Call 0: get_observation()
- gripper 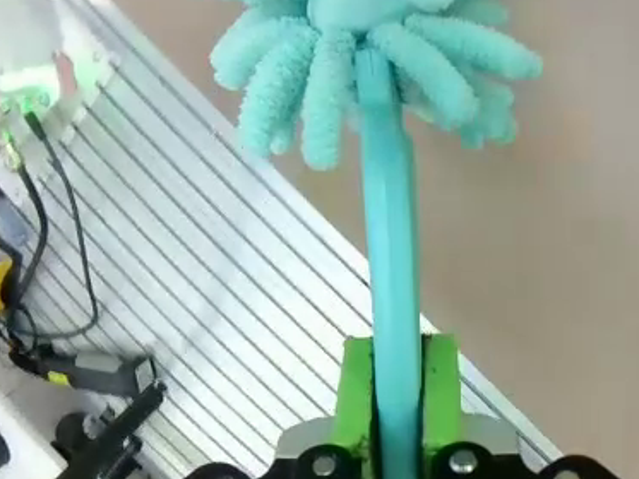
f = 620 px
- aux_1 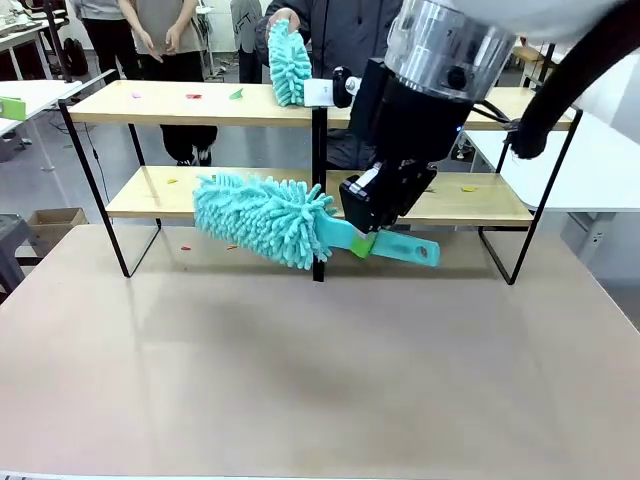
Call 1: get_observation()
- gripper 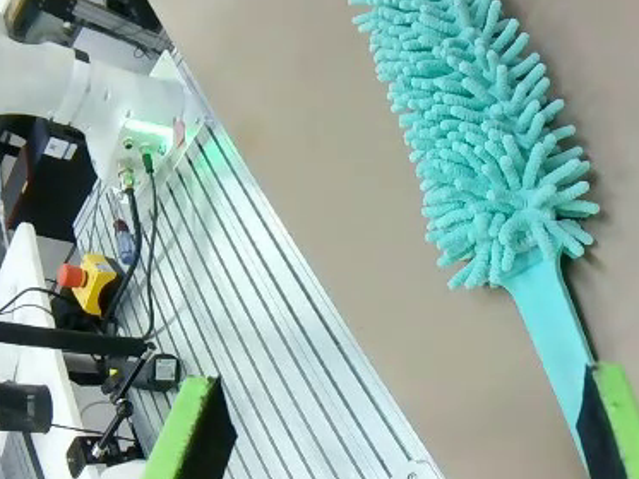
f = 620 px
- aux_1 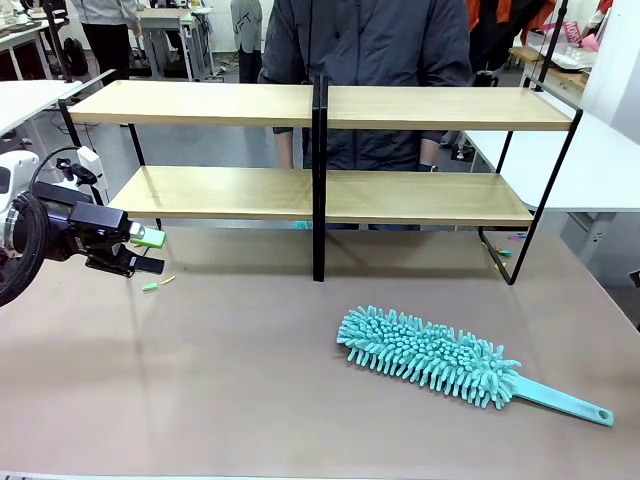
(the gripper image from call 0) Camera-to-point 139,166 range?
About 66.4 cm
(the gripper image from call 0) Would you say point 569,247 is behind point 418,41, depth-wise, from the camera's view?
Yes
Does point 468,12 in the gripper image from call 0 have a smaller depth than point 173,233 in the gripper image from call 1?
Yes
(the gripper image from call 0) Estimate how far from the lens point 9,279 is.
About 74.9 cm
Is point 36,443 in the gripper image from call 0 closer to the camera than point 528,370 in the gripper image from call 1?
No
